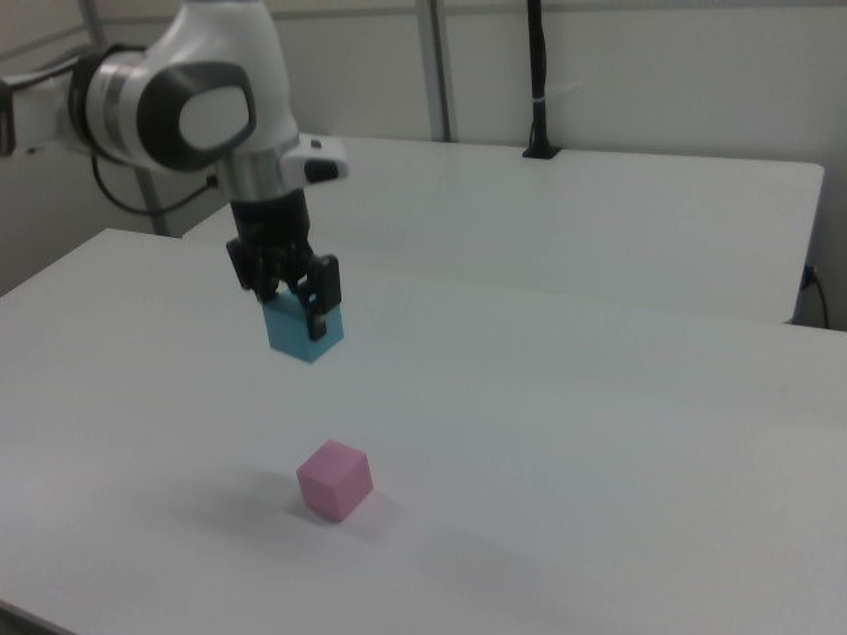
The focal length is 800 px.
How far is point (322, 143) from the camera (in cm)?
80.0
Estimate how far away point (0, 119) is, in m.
0.654
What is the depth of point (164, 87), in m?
0.647
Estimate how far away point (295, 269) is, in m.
0.833
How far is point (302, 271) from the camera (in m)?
0.837
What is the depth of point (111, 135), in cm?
67.8
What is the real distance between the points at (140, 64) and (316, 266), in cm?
24.8
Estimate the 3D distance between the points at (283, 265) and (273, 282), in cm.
7.2
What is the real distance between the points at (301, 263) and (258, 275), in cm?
6.7
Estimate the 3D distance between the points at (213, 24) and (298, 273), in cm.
25.9
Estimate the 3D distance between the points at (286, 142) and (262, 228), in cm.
9.0
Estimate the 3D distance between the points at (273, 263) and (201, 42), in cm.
23.8
